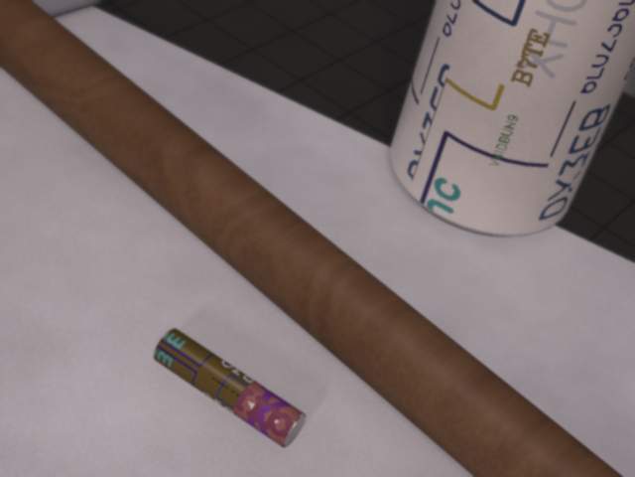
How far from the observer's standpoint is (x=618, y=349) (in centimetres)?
34.9

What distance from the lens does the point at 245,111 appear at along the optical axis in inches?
15.82

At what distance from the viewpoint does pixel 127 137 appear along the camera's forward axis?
0.344 m

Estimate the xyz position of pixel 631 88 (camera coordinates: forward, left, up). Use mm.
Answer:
(2323, -654, 311)

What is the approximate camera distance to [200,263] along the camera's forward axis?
0.339 meters

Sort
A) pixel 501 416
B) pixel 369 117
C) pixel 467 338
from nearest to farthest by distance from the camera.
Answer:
1. pixel 501 416
2. pixel 467 338
3. pixel 369 117

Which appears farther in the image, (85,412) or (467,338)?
(467,338)

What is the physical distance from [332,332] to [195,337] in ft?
0.131

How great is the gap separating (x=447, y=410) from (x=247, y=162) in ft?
0.424

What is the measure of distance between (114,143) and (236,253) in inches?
2.25

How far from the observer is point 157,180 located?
0.338 meters

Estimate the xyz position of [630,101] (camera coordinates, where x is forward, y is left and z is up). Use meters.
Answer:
(0.467, -0.131, 0.057)

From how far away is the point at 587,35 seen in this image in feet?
1.054

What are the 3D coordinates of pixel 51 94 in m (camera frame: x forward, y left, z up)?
(0.361, 0.086, 0.046)

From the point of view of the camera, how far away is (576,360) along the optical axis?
13.44 inches

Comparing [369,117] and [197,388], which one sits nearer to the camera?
[197,388]

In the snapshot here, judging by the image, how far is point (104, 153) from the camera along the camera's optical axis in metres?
0.353

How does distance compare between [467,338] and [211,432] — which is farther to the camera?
[467,338]

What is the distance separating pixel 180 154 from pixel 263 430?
0.303 ft

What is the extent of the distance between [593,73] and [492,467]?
0.406 ft

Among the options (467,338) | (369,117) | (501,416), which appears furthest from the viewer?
(369,117)

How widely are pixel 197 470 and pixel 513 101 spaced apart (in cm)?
14.5

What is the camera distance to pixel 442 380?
291mm
